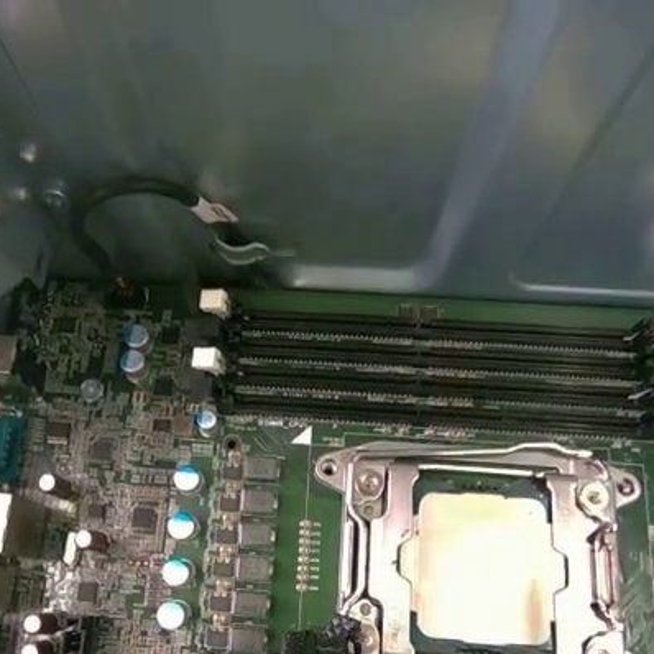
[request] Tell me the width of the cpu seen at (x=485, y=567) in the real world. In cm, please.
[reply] 5.0
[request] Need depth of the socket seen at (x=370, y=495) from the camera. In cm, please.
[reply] 20.5
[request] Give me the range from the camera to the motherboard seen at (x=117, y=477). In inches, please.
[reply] 8.5
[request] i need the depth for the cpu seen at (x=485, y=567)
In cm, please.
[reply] 19.5
